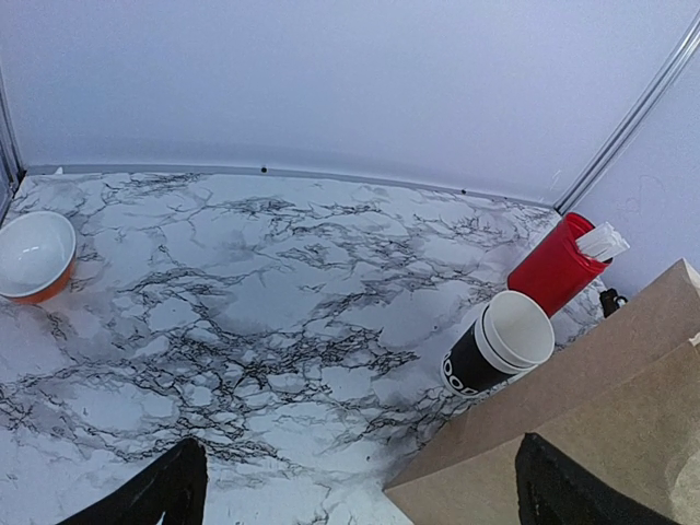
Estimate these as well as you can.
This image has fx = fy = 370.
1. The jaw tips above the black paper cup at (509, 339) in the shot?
No.
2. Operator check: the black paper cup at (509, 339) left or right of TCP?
Right.
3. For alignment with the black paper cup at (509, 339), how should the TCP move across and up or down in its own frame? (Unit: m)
Right by 0.156 m, down by 0.127 m.
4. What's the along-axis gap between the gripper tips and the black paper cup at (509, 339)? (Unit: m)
0.232 m.
